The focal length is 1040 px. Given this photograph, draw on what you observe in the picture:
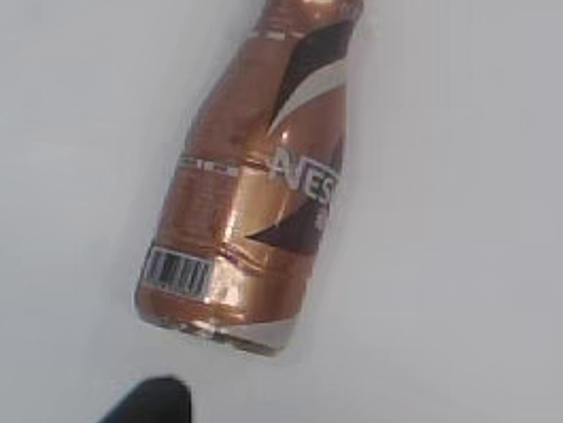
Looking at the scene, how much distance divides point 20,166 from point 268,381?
0.125 meters

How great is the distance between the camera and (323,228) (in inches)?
14.87

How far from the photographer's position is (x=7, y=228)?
40.9 cm

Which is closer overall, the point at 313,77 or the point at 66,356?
the point at 313,77

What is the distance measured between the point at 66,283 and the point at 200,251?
0.077 metres

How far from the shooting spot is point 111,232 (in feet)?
1.344

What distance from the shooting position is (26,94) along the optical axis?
41.4cm

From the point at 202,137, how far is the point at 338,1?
70 mm

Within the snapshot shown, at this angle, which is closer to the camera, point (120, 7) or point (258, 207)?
point (258, 207)

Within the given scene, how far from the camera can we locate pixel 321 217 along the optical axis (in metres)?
0.374

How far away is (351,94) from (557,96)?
85 millimetres

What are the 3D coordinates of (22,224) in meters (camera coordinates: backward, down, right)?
(-0.409, 0.005, -0.097)

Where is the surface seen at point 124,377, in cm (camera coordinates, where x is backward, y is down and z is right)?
(-40.5, 6.2, -5.9)

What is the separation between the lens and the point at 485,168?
41.6cm

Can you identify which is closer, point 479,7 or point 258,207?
point 258,207

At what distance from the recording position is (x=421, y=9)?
42.2 cm

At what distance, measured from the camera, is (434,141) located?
1.368ft

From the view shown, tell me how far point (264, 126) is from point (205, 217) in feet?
0.122

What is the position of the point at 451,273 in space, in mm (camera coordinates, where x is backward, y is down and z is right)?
(-412, 25, 68)

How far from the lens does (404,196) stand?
41.5 cm

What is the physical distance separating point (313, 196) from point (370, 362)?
0.266 feet
